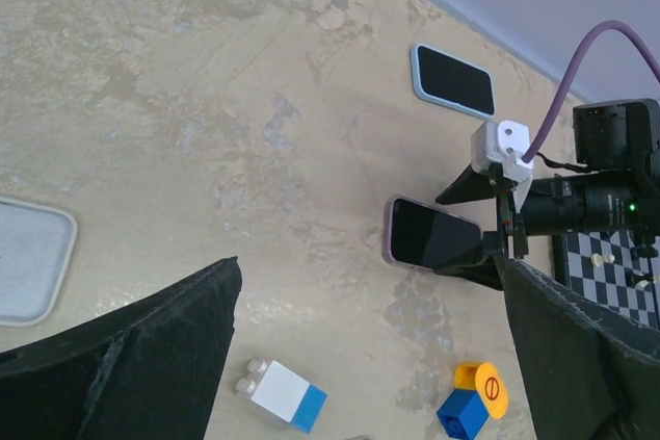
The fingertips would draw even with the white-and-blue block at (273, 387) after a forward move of 3.4 cm.
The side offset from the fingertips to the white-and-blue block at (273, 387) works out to 8.4 cm left.
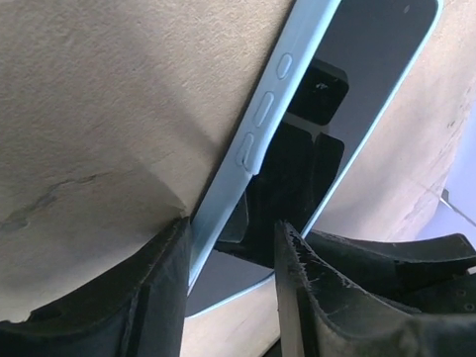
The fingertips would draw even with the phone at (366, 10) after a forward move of 3.4 cm.
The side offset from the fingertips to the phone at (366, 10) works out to 4.1 cm right.
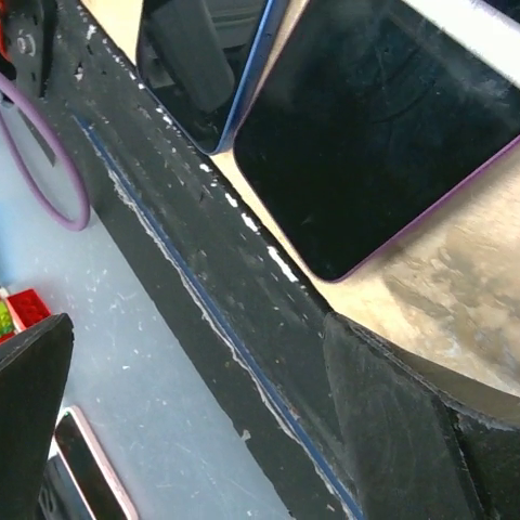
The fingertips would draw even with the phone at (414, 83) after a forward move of 3.6 cm.
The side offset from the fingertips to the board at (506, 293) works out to 8.8 cm right.
